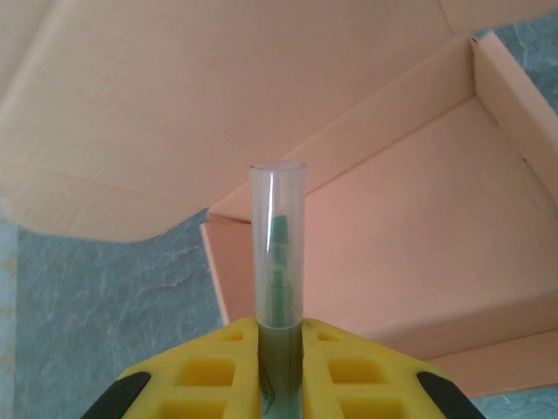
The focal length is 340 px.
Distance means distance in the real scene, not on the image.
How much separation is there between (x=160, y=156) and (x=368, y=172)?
10.3 centimetres

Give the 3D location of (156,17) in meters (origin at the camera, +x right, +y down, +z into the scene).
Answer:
(-0.032, -0.048, 0.086)

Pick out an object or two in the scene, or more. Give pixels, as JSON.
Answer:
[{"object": "clear tube", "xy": [277, 244]}]

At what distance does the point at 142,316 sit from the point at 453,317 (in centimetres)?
24.2

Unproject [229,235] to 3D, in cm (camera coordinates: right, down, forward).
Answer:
(-3.1, 1.7, 19.8)

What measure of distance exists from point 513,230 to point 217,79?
13.0 centimetres

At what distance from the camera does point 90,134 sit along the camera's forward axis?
115 mm

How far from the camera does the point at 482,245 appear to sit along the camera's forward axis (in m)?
0.14

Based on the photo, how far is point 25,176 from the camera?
0.12m

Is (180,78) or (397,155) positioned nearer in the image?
(180,78)

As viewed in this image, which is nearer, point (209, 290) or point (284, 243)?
point (284, 243)

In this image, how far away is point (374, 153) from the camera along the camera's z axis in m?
0.18

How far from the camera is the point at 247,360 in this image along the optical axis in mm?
68

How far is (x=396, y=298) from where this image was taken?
0.16m

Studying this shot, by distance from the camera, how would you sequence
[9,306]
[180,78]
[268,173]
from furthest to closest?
[9,306]
[180,78]
[268,173]

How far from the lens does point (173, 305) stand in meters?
0.26

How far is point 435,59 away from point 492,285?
94mm

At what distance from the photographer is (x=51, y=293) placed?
15.73 inches
